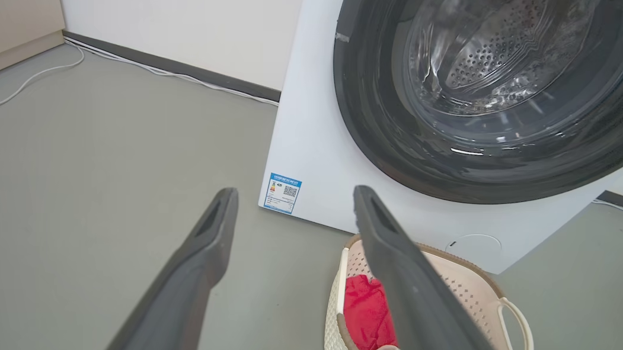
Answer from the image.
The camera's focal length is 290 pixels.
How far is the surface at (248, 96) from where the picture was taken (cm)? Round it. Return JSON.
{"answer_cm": 106}

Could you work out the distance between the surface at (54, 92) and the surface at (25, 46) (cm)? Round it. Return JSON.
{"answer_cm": 25}

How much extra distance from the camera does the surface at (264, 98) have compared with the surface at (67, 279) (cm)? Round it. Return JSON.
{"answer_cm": 57}

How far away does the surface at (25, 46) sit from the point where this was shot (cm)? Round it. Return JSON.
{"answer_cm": 86}

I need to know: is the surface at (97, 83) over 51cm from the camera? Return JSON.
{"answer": true}

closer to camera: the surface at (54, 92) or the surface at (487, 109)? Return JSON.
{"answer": "surface at (487, 109)"}

